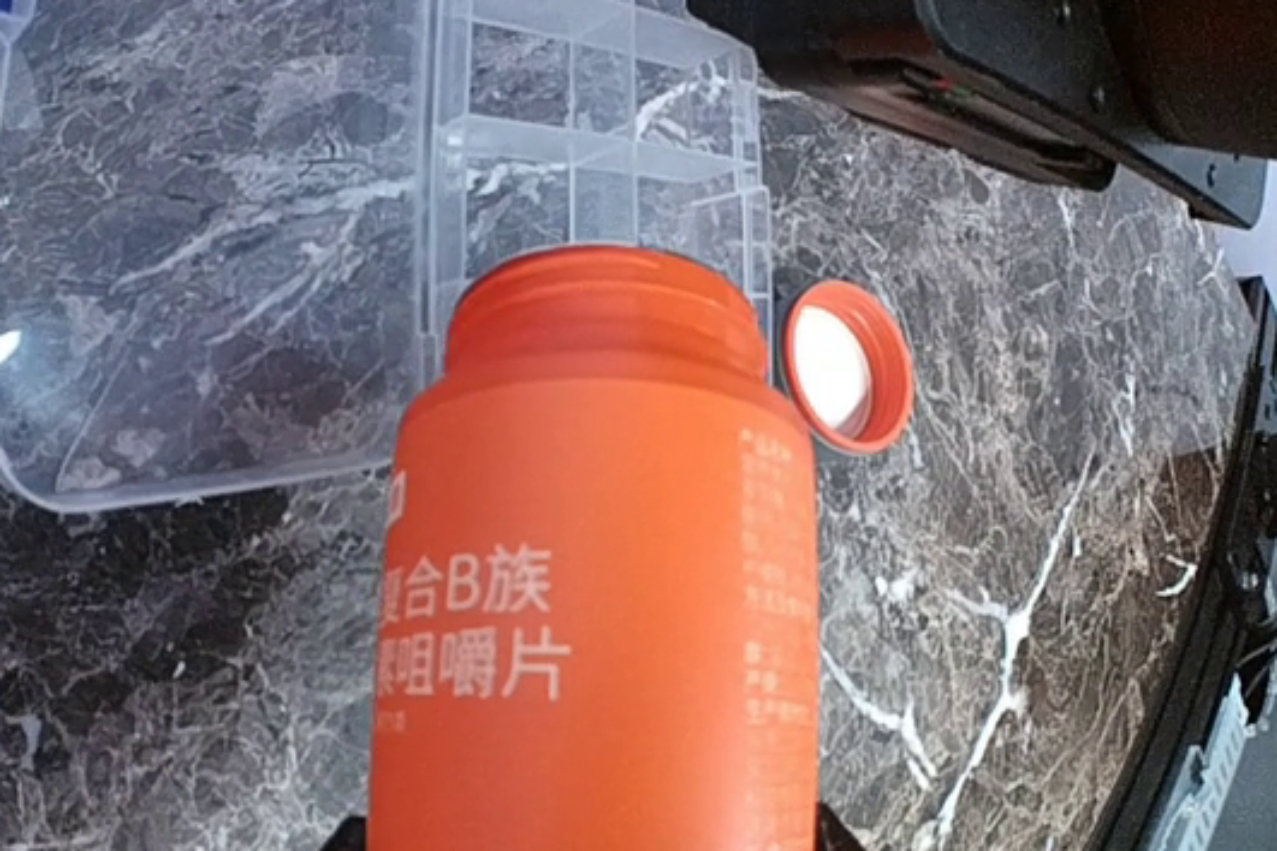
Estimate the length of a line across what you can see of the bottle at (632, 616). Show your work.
True size ≈ 4.5 cm
Endpoints: (381, 616), (818, 616)
Size in the image = 818 − 381 = 437 px
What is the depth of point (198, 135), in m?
0.175
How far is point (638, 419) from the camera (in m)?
0.078
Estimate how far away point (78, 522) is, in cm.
14.8
